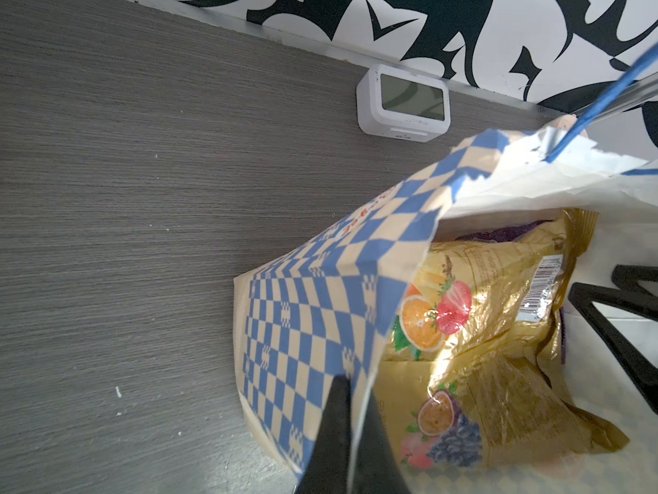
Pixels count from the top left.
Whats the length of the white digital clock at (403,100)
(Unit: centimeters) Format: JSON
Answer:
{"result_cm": 14.3}
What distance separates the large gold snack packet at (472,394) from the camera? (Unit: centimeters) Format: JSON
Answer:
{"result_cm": 20.1}
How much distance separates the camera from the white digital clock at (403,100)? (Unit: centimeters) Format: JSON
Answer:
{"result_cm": 38.4}
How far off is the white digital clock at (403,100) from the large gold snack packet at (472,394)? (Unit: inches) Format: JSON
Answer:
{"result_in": 13.2}
